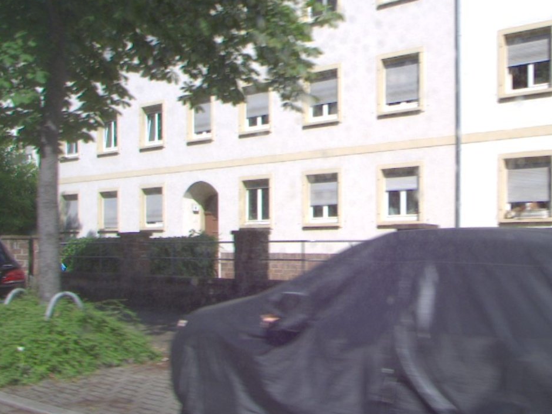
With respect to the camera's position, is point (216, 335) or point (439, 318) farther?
point (216, 335)

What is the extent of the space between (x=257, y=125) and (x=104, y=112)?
11029mm

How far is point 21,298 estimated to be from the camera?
8.94m

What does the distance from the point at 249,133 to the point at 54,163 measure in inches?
463

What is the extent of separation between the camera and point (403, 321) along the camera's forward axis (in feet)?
11.3

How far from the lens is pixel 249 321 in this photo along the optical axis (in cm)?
419

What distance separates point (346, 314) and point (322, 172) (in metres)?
14.0

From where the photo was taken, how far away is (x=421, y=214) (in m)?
15.3

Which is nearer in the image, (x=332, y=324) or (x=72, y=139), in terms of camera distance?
(x=332, y=324)

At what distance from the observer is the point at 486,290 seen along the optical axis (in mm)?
3227

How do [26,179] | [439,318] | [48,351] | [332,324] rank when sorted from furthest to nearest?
[26,179], [48,351], [332,324], [439,318]

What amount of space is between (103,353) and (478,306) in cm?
563

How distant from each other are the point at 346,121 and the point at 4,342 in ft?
38.7

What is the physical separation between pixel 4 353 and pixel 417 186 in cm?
1118

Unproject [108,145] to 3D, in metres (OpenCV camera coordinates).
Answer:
(-6.75, -2.37, 25.49)

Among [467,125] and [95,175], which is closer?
[467,125]

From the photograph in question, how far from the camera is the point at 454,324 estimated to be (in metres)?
3.28

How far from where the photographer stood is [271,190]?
62.2 feet

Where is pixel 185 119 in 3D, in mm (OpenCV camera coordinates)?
(-3132, -2988, 21882)

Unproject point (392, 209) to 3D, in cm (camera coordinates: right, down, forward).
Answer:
(342, 5, 1647)

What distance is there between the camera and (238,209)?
65.5 feet

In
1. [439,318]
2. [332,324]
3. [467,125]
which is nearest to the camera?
[439,318]

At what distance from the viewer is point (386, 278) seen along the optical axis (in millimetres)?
3715
